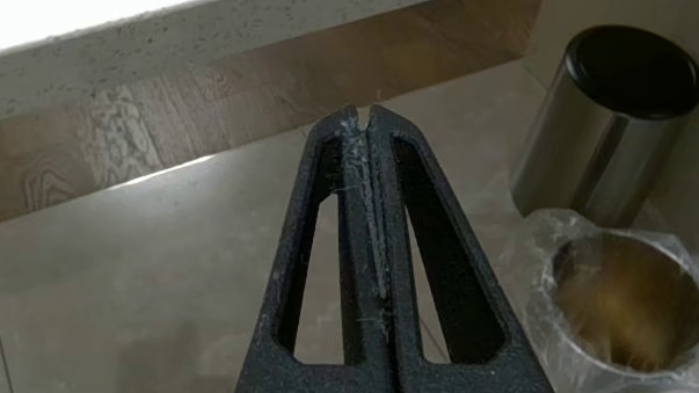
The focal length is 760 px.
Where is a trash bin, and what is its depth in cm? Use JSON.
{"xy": [625, 95], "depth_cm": 109.3}
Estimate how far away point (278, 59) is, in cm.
159.7
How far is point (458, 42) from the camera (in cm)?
165.7
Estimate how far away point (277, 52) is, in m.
1.614
